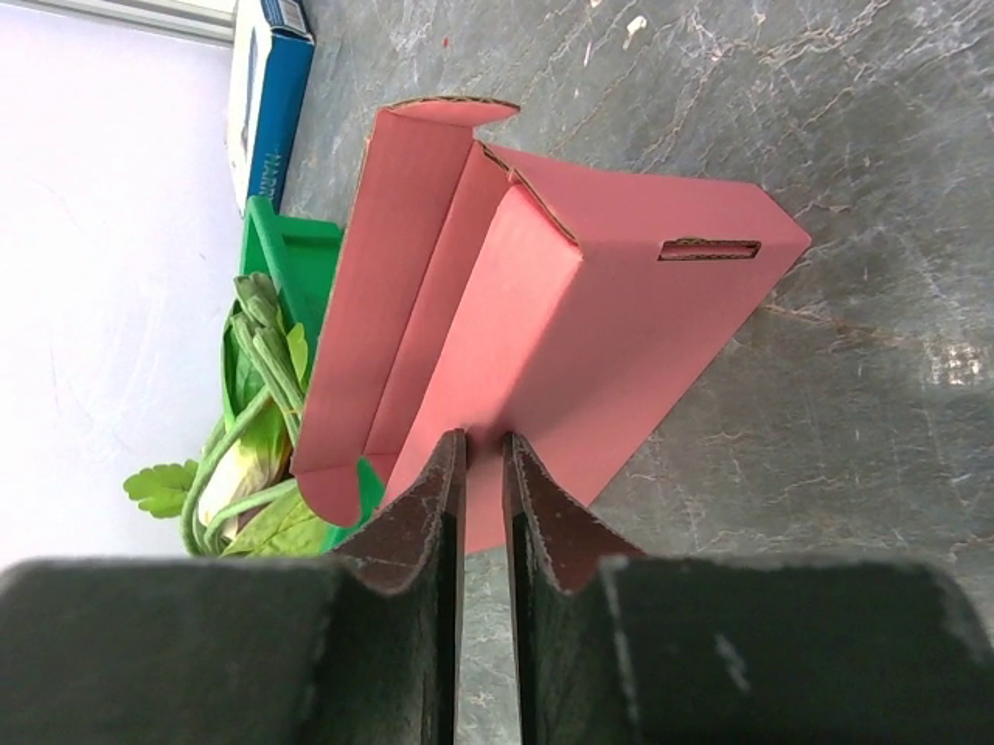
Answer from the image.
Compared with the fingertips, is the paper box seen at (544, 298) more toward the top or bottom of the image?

The paper box seen at (544, 298) is nearer the top of the image than the fingertips.

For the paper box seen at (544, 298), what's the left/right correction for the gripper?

I'd say 1.2 centimetres to the right.

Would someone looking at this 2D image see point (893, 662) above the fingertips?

No.

